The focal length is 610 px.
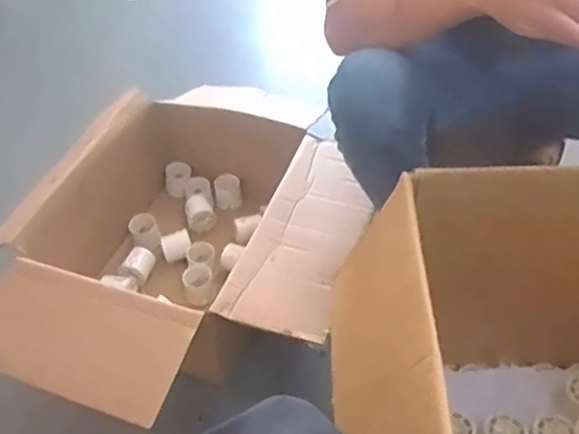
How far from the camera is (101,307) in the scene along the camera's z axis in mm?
873

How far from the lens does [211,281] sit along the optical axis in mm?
1086

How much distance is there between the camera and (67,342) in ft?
2.928

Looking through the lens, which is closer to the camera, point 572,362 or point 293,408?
point 293,408

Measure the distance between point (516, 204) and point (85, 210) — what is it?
28.70 inches

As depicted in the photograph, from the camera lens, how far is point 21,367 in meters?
0.896

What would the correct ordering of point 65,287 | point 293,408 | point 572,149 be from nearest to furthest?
point 293,408 → point 65,287 → point 572,149

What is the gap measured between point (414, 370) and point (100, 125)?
0.836 m

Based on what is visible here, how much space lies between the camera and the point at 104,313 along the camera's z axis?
87.3 centimetres

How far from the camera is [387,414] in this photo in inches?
21.89

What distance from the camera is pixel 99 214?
112.5 centimetres

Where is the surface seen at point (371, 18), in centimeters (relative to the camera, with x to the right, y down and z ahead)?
(10.2, -24.7, 75.7)

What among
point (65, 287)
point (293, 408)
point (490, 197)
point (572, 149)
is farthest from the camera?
point (572, 149)

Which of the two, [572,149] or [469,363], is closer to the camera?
[469,363]

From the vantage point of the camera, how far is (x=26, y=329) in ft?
2.983

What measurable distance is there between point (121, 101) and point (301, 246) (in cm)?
47.2

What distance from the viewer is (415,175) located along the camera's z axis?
662 mm

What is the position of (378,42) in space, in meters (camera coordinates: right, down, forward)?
(0.112, -0.220, 0.770)

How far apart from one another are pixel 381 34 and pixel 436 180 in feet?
0.695

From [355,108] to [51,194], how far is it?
530 millimetres

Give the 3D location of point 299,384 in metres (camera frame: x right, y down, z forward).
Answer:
(0.017, 0.292, 1.055)

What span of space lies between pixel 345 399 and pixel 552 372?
43.0 centimetres
